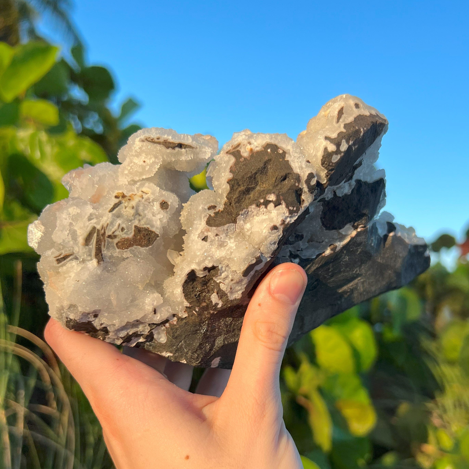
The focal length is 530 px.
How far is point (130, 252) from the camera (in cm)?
22.1
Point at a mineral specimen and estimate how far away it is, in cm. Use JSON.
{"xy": [222, 232], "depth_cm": 21.6}
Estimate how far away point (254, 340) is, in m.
0.211
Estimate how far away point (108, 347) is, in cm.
23.9
